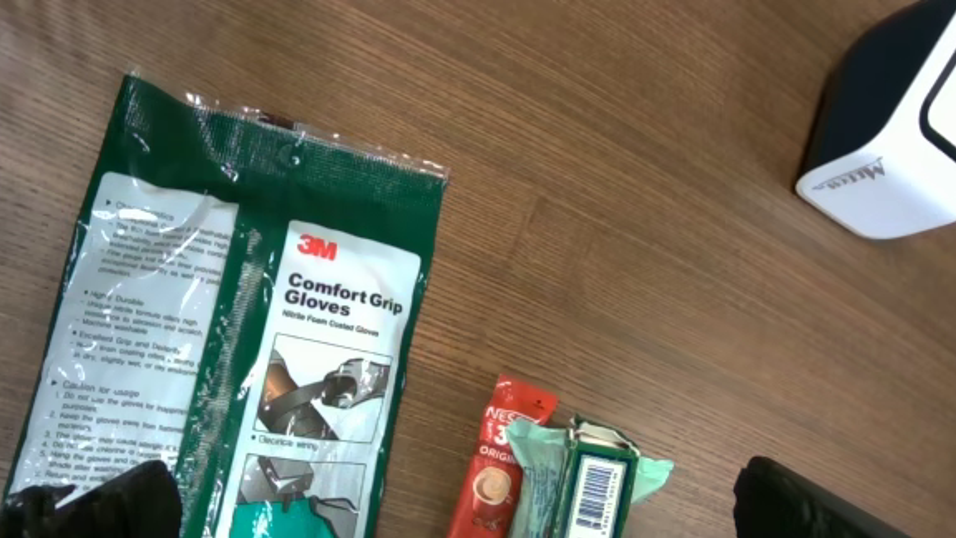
Prompt: To centre the green packet at pixel (248, 266) in the shot, which way should the camera pan, right or left?
Response: left

Prompt: From the wrist camera's view, which side of the green packet at pixel (248, 266) faces toward the gripper: left or right?
Response: right

Prompt: Would a line sliding down from the top of the photo reach the red coffee stick at pixel (520, 401) before the green packet at pixel (248, 266)?
Response: no

Prompt: If I rotate the picture 90 degrees clockwise, is the gripper below or above the barcode at pixel (598, 474)?
Response: above

